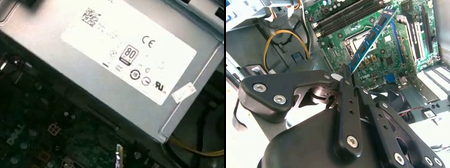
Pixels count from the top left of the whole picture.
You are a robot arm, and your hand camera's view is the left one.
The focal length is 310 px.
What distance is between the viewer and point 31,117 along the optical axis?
33.6 cm

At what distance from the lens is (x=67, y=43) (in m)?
0.20

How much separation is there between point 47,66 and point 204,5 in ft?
0.35

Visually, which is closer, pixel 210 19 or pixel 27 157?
pixel 210 19

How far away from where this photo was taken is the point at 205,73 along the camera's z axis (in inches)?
8.14

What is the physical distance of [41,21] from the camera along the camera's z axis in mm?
205

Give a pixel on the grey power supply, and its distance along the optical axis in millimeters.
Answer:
(118,45), 206 millimeters

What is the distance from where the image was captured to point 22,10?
0.20 meters

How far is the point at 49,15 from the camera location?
205 mm

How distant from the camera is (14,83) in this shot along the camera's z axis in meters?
0.31

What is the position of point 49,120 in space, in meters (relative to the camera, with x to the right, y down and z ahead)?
(-0.069, 0.040, 0.336)

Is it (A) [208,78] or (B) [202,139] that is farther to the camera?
(B) [202,139]

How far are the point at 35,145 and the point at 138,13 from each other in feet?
0.64

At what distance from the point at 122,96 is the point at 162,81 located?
2.8cm

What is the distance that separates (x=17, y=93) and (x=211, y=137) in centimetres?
22.4

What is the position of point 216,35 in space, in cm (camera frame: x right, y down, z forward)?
(6.7, -3.1, 21.0)

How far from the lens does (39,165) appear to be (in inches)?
12.89
